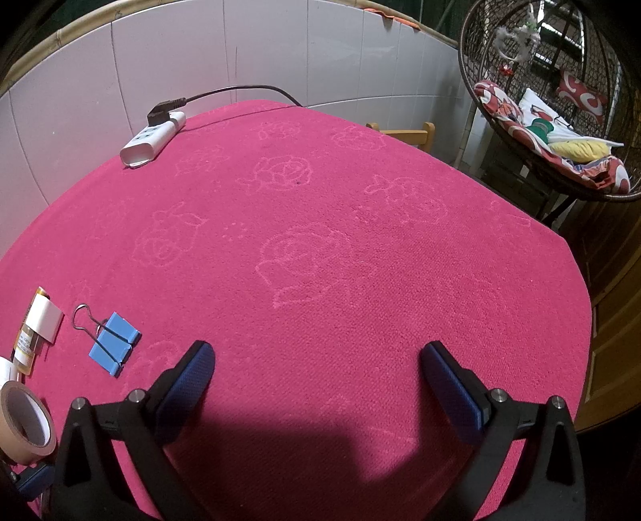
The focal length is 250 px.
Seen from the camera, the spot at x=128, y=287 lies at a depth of 0.133 metres.
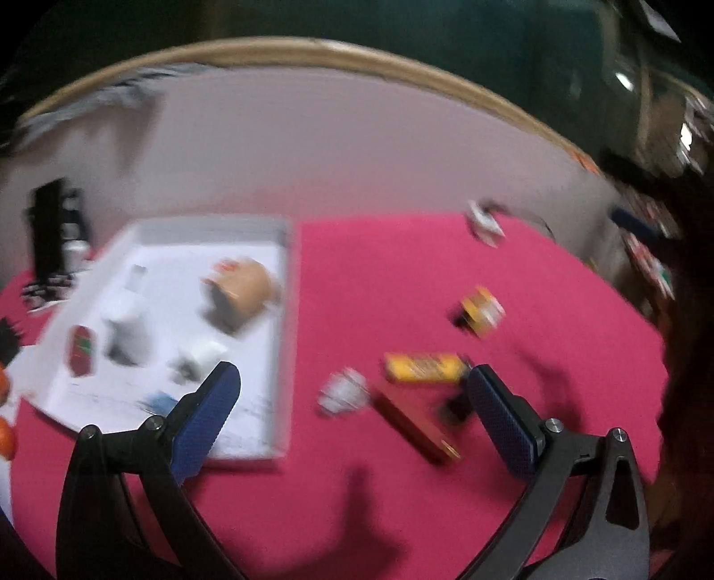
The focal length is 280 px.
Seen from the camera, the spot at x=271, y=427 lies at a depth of 0.174 metres.
